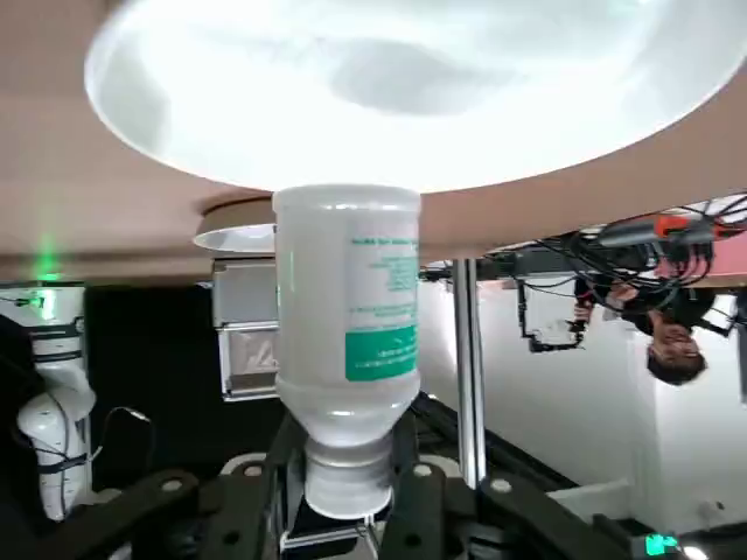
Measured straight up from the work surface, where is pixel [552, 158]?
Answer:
Approx. 1.8 cm.
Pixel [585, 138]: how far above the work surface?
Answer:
Approx. 1.6 cm.
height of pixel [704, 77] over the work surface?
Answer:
Approx. 1.9 cm.
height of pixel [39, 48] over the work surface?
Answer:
Approx. 0.0 cm.
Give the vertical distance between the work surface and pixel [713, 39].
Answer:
Approx. 1.7 cm.
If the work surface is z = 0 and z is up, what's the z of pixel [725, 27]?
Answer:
Approx. 1.7 cm.
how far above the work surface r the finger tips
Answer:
Approx. 12.1 cm.
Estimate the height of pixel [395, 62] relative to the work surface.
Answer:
Approx. 0.0 cm.
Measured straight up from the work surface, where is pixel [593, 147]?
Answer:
Approx. 1.9 cm.
